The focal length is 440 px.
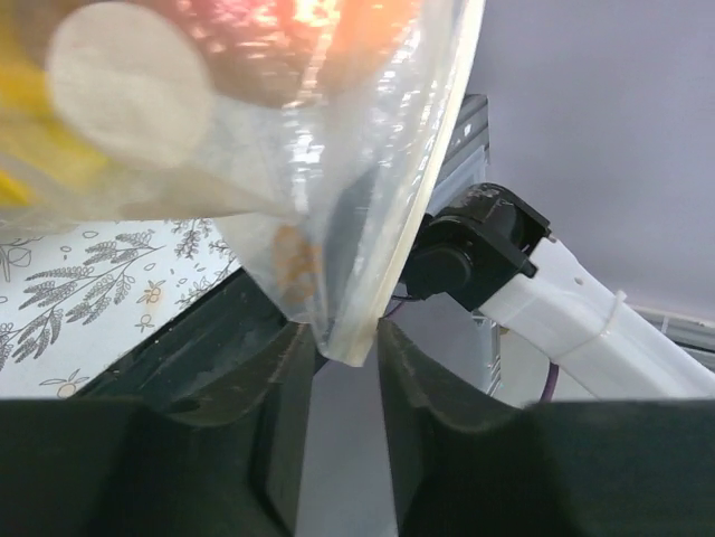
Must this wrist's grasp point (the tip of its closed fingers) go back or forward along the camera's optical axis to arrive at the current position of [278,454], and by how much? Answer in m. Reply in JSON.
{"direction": "back", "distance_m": 0.074}

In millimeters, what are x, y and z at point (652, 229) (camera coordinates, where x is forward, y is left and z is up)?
(532, -374, 52)

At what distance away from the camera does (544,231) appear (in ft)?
1.026

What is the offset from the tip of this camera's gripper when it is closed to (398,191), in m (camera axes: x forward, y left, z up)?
(-0.014, -0.017, 0.043)

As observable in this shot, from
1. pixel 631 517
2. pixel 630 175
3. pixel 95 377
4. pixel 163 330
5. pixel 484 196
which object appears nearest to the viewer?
pixel 631 517

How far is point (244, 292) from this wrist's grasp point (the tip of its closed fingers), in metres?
0.173

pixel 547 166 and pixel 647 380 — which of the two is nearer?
pixel 647 380

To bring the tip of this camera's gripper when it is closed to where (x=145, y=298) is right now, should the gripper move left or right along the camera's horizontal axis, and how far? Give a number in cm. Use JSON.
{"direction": "left", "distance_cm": 11.4}

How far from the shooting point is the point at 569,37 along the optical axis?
1.520 feet

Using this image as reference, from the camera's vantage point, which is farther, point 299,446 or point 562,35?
point 562,35

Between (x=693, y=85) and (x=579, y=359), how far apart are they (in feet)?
1.090

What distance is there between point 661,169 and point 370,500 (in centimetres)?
51.2

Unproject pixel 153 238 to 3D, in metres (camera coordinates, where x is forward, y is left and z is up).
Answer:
(0.246, 0.110, 0.019)

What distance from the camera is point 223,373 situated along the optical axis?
30.5cm

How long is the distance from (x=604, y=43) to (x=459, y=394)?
513 millimetres

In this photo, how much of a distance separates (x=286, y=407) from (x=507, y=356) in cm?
86.1

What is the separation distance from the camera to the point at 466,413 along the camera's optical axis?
69 millimetres

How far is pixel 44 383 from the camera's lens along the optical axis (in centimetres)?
21.4

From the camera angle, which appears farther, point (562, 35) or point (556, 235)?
point (556, 235)

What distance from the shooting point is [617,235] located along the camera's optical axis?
0.562m

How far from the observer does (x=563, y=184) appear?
56.2 cm

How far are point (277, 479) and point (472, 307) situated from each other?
263 millimetres

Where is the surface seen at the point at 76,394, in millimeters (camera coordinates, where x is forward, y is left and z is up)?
(227, 143, -64)

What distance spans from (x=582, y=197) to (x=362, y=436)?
404 mm

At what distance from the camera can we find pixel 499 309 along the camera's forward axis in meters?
0.308

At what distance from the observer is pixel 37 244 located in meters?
0.201

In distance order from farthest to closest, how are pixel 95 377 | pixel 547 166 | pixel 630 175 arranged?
pixel 547 166
pixel 630 175
pixel 95 377
